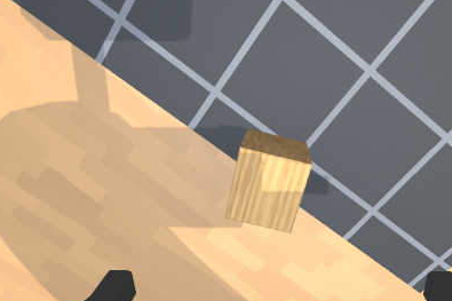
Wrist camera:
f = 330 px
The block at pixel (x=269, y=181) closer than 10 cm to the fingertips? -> yes
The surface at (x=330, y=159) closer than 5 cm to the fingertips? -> no
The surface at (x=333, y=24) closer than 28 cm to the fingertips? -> yes
